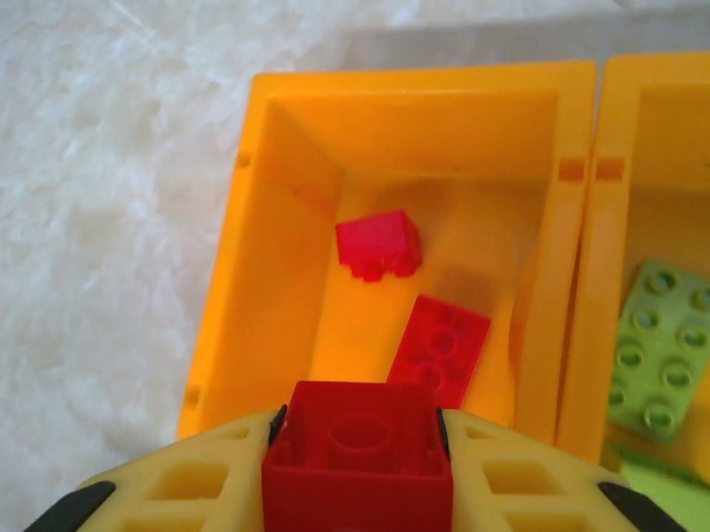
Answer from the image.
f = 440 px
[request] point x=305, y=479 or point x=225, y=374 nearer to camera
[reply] point x=305, y=479
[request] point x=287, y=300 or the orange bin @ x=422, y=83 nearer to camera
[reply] orange bin @ x=422, y=83
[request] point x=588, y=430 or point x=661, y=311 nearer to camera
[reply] point x=588, y=430
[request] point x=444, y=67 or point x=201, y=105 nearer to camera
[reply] point x=444, y=67
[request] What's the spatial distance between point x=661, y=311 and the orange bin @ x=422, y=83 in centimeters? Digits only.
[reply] 12.5
